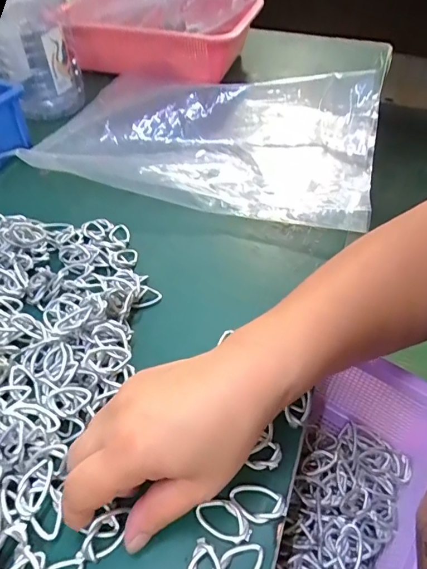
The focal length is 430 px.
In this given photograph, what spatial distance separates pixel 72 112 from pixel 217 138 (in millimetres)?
206

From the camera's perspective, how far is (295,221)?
1.390ft

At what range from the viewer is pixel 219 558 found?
0.762 ft

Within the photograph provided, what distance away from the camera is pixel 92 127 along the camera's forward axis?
1.746 ft

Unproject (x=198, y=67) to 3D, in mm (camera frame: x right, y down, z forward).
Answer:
(-21, -302, 594)

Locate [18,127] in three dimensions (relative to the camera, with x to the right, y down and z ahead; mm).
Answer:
(-227, -183, 499)

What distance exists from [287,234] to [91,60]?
464 millimetres

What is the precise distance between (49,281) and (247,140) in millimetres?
303

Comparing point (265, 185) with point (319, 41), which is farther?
point (319, 41)

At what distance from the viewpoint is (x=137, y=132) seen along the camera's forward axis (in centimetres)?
52.1

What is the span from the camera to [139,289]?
0.356m

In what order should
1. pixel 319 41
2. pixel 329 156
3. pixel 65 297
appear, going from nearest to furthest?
pixel 65 297 → pixel 329 156 → pixel 319 41

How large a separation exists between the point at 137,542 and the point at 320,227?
12.23 inches

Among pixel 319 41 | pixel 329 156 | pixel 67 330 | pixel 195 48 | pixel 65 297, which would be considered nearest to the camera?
pixel 67 330

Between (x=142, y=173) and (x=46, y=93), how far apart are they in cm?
23.5

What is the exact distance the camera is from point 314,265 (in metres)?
0.397

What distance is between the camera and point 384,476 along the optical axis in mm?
346

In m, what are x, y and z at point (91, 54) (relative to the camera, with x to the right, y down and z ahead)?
(-0.186, -0.351, 0.652)

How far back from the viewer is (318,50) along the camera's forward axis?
79.1cm

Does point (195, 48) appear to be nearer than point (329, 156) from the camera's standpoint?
No

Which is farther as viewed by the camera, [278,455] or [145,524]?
[278,455]

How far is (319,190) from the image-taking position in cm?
44.9

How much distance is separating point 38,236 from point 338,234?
0.935ft
